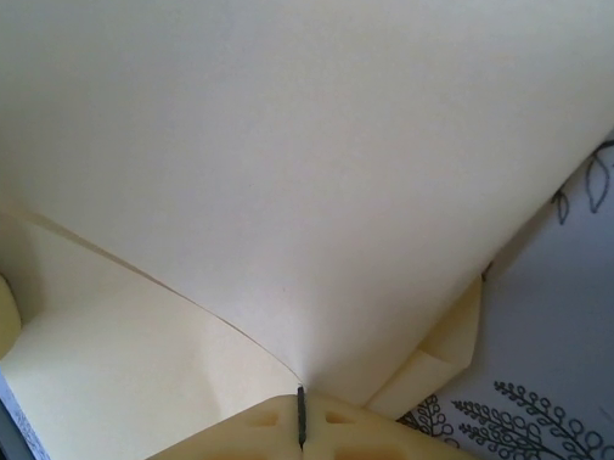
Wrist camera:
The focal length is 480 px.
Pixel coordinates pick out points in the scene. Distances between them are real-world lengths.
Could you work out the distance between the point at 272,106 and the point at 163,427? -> 8.1 centimeters
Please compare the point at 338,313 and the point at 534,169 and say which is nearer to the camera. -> the point at 534,169
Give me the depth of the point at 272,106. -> 7.7 centimeters
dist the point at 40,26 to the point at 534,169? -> 9.3 centimeters
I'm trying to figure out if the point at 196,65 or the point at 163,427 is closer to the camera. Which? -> the point at 196,65
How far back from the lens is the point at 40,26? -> 9.2 centimeters
